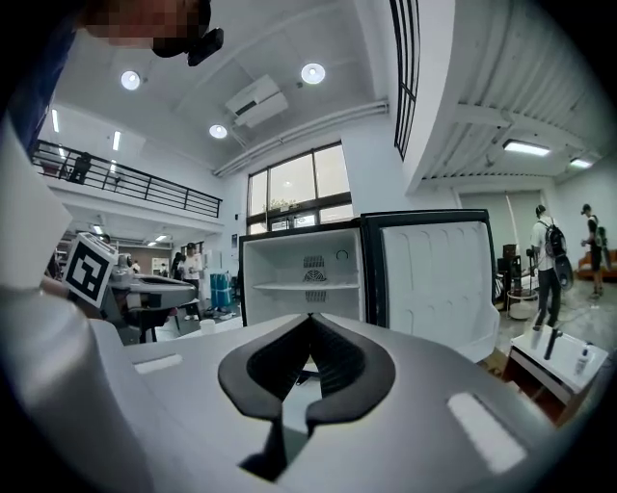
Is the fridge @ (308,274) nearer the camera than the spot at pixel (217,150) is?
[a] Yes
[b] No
a
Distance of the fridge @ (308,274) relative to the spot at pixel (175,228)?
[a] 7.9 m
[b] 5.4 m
b
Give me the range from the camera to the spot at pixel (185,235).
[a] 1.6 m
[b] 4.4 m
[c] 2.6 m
b
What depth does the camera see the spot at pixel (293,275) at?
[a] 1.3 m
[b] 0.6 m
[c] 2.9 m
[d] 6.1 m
b
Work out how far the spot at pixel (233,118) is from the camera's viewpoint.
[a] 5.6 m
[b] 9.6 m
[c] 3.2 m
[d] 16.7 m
c
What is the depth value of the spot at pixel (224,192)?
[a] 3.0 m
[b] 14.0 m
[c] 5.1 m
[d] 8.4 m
c
